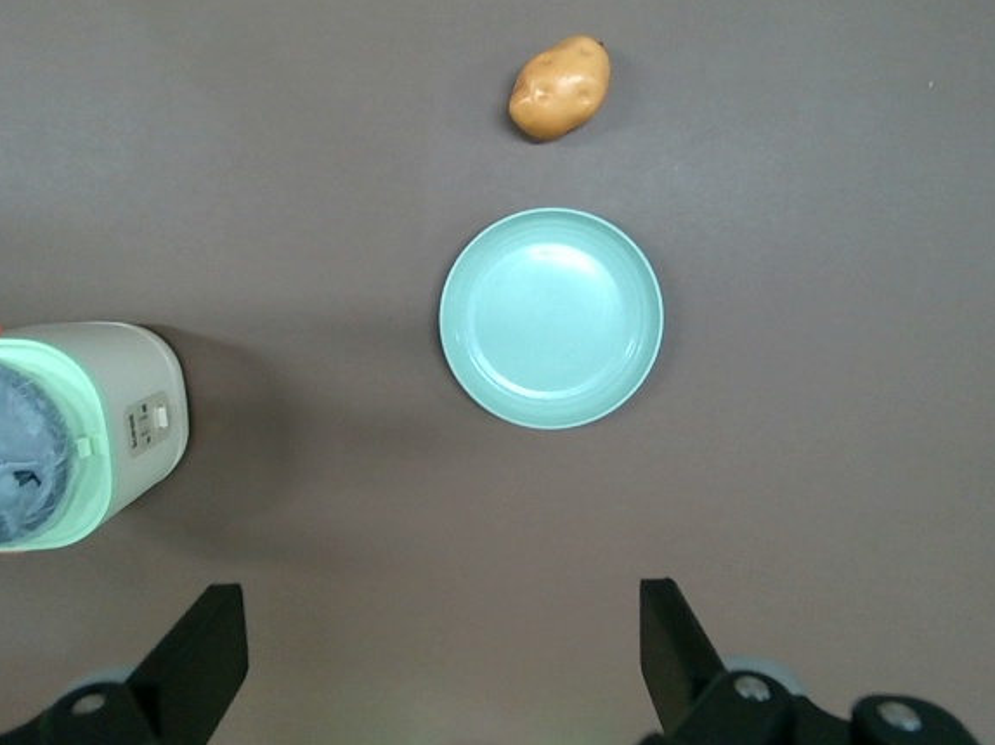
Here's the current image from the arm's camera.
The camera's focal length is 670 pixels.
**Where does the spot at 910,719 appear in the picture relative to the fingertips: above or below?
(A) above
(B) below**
(B) below

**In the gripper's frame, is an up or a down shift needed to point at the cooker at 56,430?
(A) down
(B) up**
(A) down

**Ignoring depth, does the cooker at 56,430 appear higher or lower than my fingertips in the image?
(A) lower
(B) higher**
(B) higher

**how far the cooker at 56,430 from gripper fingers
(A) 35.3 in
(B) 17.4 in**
(B) 17.4 in

